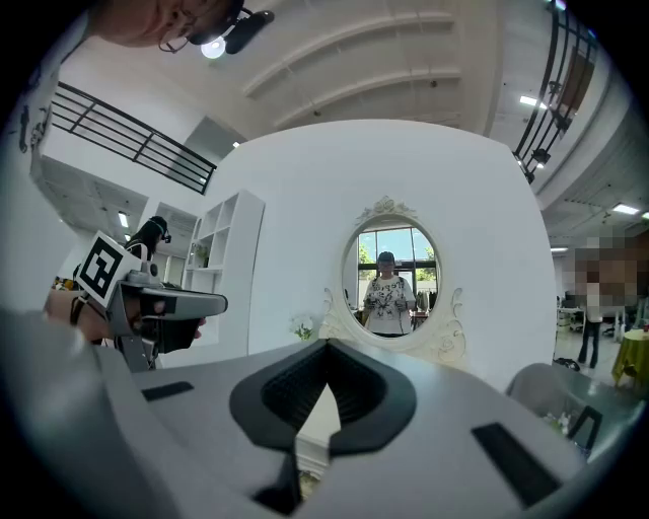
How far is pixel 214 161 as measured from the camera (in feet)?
9.89

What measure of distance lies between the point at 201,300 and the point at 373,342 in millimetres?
619

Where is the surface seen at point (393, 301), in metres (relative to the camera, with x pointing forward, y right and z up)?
(0.614, 0.291, -0.166)

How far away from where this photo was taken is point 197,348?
29.48 inches

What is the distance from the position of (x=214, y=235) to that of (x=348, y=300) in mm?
1241

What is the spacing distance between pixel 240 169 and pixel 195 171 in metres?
2.42

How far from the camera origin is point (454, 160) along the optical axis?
0.59 m

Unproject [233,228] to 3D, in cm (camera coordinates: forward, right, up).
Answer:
(104.1, -69.2, 25.7)

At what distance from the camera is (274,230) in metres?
1.04

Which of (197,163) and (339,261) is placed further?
(197,163)

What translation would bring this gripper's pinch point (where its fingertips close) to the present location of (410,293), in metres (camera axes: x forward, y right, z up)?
(0.485, 0.361, -0.076)

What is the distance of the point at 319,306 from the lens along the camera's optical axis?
2.478ft

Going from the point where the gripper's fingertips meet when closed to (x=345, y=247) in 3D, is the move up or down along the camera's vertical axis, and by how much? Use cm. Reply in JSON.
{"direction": "up", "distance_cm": 12.6}

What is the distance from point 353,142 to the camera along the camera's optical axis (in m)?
0.89

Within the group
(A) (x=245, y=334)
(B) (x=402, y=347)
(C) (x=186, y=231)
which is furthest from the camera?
(C) (x=186, y=231)

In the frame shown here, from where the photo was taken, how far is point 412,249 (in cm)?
62.4

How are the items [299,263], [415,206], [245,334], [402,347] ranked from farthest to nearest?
[245,334] > [299,263] > [415,206] > [402,347]

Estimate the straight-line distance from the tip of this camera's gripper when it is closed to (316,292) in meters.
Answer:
0.68

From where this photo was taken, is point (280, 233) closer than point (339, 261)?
No

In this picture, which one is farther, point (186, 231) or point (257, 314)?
point (186, 231)

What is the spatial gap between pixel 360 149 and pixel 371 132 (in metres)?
0.19

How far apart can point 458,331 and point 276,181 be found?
4.960 feet

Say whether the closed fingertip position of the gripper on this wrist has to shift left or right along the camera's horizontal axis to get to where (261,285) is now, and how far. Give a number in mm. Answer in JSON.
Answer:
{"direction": "left", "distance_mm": 435}

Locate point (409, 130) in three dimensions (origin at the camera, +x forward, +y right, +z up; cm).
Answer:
(73.4, 53.7, 85.4)

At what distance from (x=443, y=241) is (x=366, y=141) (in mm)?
804

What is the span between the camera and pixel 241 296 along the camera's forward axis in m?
1.05

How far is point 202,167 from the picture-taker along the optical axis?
108.67 inches
